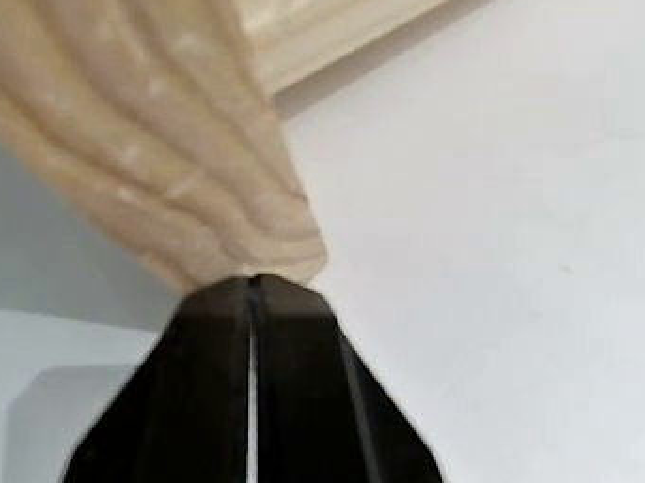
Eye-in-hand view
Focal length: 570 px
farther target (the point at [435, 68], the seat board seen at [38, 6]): The point at [435, 68]
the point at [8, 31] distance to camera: 6.2 cm
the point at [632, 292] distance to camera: 11.9 cm
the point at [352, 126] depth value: 14.1 cm
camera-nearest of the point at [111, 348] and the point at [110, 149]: The point at [110, 149]
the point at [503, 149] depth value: 13.5 cm
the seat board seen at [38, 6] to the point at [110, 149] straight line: 1.8 cm
